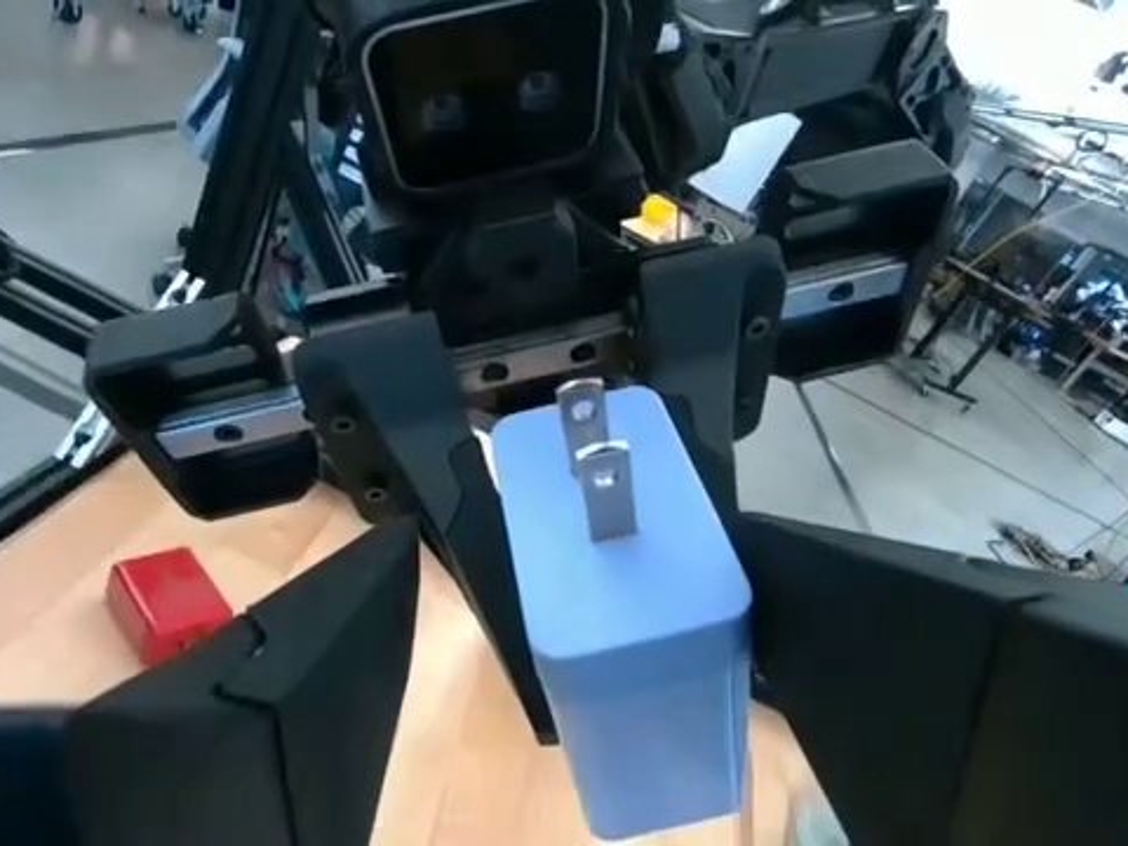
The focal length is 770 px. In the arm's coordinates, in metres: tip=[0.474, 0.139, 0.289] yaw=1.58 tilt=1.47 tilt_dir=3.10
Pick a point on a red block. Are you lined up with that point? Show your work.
Red block: pixel (168, 602)
Spot straight below the gripper: (586, 550)
Offset right in the image ≈ -0.094 m
Offset up in the image ≈ 0.232 m, ignoring height (the point only appears below the landing spot because of the viewpoint)
Image right, in the arm's axes = (cos(yaw), sin(yaw)) = (cos(1.58), sin(1.58)) = (-0.009, 1.000)
Image up, in the arm's axes = (-sin(yaw), cos(yaw)) = (-1.000, -0.009)
Move = offset right · image right + offset up · image up = -0.094 · (-0.009, 1.000) + 0.232 · (-1.000, -0.009) = (-0.231, -0.096) m
Goal = tip + move = (0.474, 0.139) + (-0.231, -0.096) = (0.243, 0.043) m
Length of the move = √((-0.231)² + (-0.096)²) = 0.250 m
Lined up (within 0.02 m)? 0.250 ≥ 0.02, so no
